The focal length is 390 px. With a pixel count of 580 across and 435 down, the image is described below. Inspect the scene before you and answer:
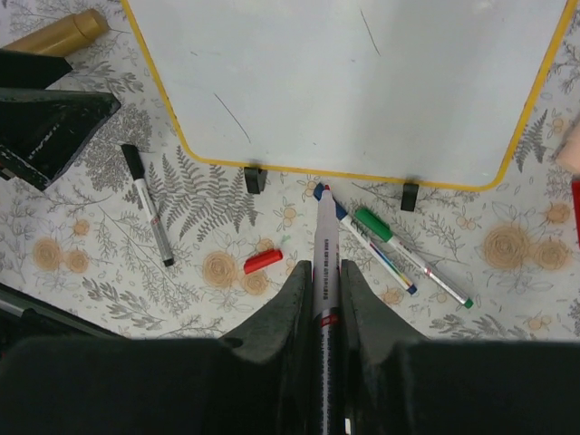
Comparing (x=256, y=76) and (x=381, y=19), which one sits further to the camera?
(x=256, y=76)

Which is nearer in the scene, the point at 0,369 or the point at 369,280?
the point at 0,369

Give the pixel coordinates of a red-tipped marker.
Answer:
(325, 245)

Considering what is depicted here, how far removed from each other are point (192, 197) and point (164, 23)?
0.601 ft

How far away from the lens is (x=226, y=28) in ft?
0.938

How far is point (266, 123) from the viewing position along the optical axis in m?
0.345

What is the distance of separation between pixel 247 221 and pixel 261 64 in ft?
0.554

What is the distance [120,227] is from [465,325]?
382 millimetres

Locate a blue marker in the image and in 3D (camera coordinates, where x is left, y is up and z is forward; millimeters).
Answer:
(376,254), at (-85, -36, 375)

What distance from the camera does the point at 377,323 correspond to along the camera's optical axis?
85 millimetres

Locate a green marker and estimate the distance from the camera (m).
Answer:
[412,258], 0.366 m

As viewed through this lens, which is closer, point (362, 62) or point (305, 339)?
point (305, 339)

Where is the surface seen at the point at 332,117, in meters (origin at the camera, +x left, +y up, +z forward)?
(-0.035, 0.082, 0.322)

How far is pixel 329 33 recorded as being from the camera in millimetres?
267

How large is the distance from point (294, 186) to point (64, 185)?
271 mm

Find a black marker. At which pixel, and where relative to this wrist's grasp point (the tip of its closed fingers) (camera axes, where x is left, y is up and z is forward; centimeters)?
(152, 216), offset (16.0, 2.1, 28.9)

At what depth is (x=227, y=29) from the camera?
0.286 m

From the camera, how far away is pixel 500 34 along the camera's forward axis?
9.28 inches

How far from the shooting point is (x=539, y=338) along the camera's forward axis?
346 mm

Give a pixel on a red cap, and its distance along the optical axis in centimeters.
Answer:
(263, 262), 40.5 centimeters

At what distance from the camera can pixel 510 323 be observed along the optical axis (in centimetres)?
35.2

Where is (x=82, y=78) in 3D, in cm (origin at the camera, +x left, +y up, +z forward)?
(23.1, 15.7, 46.5)
